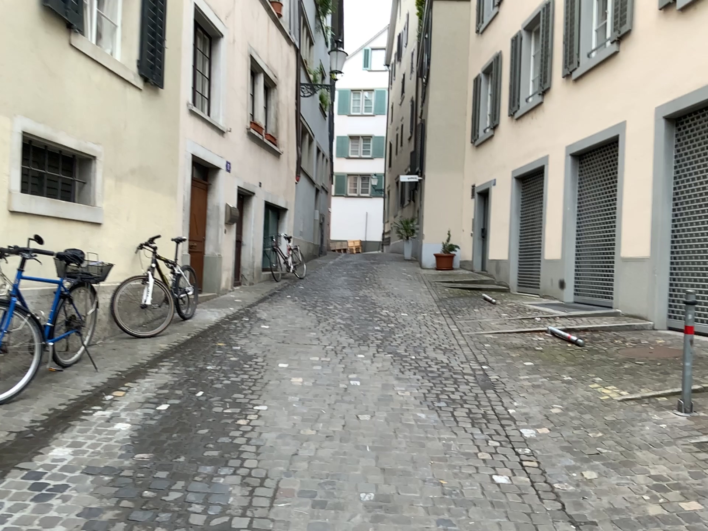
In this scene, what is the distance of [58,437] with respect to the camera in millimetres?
3461

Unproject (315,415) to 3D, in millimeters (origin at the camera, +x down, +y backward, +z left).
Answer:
(1025, -4051, 227)

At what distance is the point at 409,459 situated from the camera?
133 inches

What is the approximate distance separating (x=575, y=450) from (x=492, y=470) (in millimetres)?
623

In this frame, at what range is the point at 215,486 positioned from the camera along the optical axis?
115 inches

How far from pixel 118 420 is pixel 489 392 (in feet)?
9.05

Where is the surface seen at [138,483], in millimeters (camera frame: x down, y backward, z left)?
(1082, -2922, 1041)

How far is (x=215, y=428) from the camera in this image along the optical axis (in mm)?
3711

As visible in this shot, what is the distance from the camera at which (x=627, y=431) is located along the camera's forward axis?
379 cm

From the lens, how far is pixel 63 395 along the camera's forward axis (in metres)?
4.18

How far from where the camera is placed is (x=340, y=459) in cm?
333

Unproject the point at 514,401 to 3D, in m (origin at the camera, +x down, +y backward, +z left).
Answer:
(1.03, -4.48, -1.26)

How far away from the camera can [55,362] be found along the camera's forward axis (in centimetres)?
491

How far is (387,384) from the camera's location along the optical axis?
4.89 m
